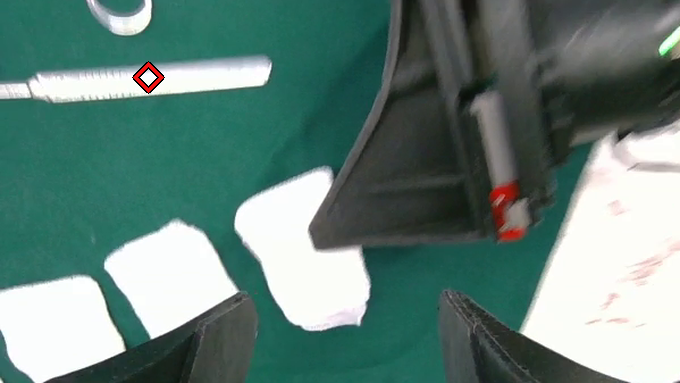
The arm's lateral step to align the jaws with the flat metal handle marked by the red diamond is 3.8 inches left.
